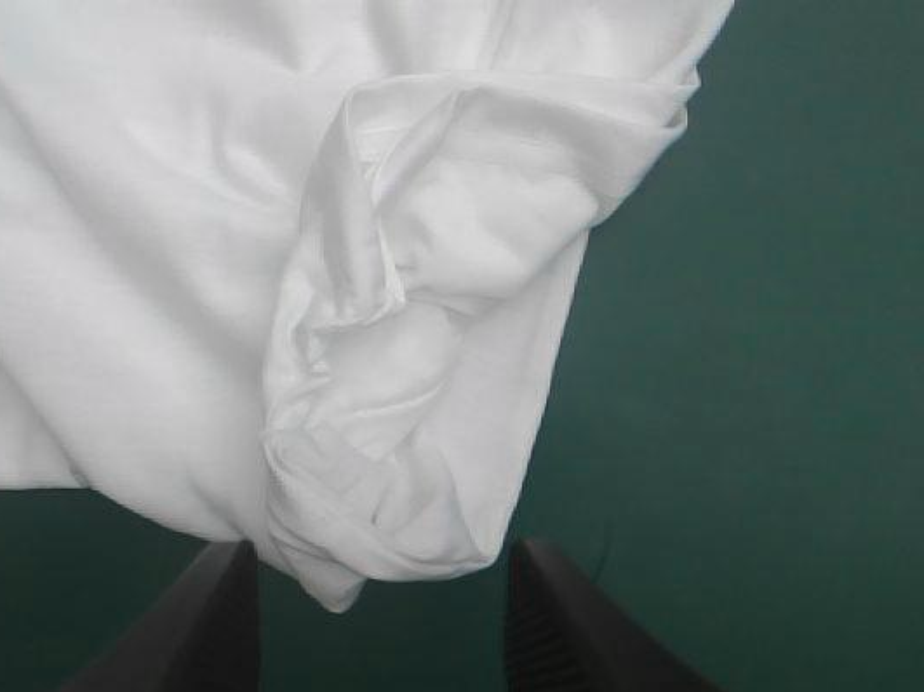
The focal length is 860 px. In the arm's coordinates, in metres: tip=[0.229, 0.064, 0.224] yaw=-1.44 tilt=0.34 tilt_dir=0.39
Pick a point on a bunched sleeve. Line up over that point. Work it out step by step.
Bunched sleeve: pixel (385, 435)
Spot straight below the gripper: (407, 473)
Error right in the picture ≈ -0.007 m
Error up in the picture ≈ 0.011 m
Picture right, in the arm's axes = (cos(yaw), sin(yaw)) = (cos(-1.44), sin(-1.44)) = (0.130, -0.991)
Picture up, in the arm's axes = (-sin(yaw), cos(yaw)) = (0.991, 0.130)
Move = error right * picture right + error up * picture up = -0.007 * (0.130, -0.991) + 0.011 * (0.991, 0.130) = (0.010, 0.008) m
Goal = tip + move = (0.229, 0.064) + (0.010, 0.008) = (0.239, 0.072) m
Length of the move = sqrt(0.010^2 + 0.008^2) = 0.013 m
Already lined up (within 0.02 m)? 0.013 < 0.02, so yes
